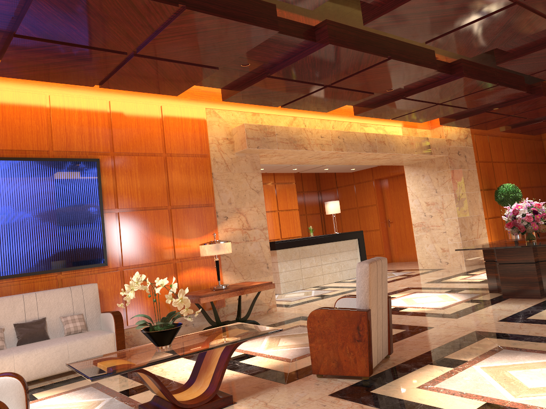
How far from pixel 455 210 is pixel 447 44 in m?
6.79

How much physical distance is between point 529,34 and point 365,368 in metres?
4.37

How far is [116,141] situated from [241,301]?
300cm

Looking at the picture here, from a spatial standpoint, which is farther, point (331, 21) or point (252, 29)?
point (331, 21)

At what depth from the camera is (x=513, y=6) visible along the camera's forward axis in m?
4.77

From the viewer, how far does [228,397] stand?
12.1ft

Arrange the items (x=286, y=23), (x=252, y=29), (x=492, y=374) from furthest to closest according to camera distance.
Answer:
(x=286, y=23) → (x=252, y=29) → (x=492, y=374)

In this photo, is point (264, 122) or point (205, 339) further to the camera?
point (264, 122)

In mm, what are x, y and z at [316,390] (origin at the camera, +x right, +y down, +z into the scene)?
(353, 1647, 3791)

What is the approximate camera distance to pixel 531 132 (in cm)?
1314

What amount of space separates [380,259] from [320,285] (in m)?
6.85

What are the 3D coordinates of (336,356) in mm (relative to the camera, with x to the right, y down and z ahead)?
(535, 1448, 3997)

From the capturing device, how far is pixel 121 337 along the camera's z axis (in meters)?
5.57

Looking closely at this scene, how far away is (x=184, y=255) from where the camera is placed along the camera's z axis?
707 centimetres

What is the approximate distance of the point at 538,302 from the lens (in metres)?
6.24

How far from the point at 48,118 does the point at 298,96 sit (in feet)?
11.3

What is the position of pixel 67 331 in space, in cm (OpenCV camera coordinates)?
(-237, 168, 544)

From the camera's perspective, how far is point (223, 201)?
7719 mm

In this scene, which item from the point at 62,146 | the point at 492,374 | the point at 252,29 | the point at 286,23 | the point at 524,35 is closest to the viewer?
the point at 492,374

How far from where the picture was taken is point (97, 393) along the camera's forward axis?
441 cm

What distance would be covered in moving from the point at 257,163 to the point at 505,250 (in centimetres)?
413

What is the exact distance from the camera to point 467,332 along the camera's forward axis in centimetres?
511
